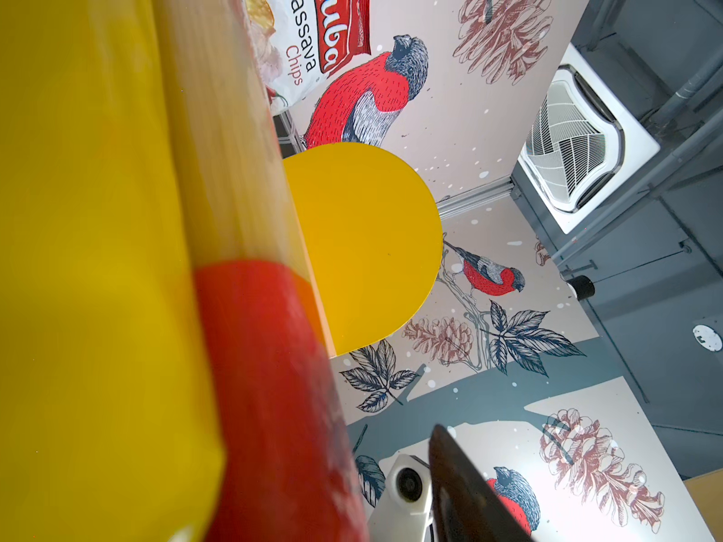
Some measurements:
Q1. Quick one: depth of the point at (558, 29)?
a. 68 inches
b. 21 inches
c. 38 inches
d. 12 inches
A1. b

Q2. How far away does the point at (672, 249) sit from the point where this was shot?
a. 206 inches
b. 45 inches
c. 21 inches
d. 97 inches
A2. d

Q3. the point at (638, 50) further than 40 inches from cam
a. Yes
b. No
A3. a

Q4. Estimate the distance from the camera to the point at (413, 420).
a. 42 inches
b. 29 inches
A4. b

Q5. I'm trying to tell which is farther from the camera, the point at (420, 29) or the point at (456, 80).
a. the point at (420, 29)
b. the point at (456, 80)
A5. b

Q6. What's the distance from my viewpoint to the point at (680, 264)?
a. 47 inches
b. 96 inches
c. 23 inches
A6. b

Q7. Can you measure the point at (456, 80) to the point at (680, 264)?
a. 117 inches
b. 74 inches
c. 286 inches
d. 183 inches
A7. a

